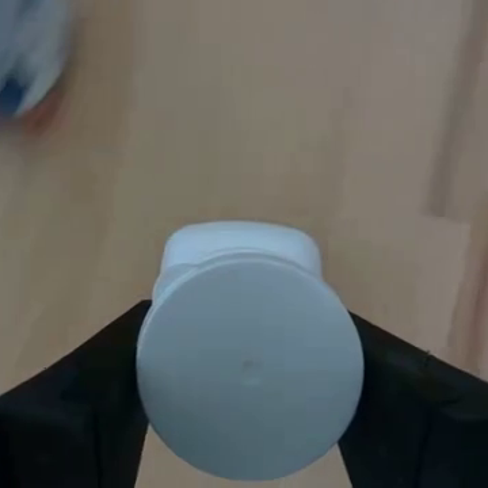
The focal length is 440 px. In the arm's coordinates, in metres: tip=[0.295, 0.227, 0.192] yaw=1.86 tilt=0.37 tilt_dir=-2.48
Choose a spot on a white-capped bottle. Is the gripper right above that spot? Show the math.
White-capped bottle: at (248, 351)
Where the gripper would land: (241, 324)
Error right in the picture ≈ 0.002 m
Error up in the picture ≈ 0.001 m
Picture right, in the arm's axes = (cos(yaw), sin(yaw)) = (cos(1.86), sin(1.86)) = (-0.285, 0.958)
Picture up, in the arm's axes = (-sin(yaw), cos(yaw)) = (-0.958, -0.285)
Move = error right * picture right + error up * picture up = 0.002 * (-0.285, 0.958) + 0.001 * (-0.958, -0.285) = (-0.002, 0.002) m
New position = tip + move = (0.295, 0.227) + (-0.002, 0.002) = (0.293, 0.229) m
Distance to move = sqrt((-0.002)^2 + 0.002^2) = 0.003 m
Lined up (within 0.02 m)? 0.003 < 0.02, so yes
